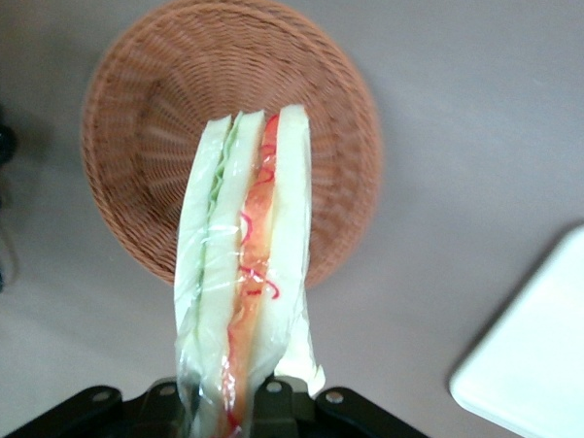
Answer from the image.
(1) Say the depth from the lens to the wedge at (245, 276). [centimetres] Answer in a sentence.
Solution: In this image, the depth of the wedge at (245, 276) is roughly 12.7 centimetres.
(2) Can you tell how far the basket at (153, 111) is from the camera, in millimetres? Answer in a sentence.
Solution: From where the picture was taken, the basket at (153, 111) is about 394 millimetres away.
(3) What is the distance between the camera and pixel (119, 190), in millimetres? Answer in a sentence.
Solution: Pixel (119, 190) has a depth from the camera of 401 millimetres.
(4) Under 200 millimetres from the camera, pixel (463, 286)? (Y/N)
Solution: N
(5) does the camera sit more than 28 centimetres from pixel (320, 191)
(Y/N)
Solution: Y
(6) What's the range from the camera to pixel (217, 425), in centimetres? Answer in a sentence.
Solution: The distance from the camera to pixel (217, 425) is 10.7 centimetres.
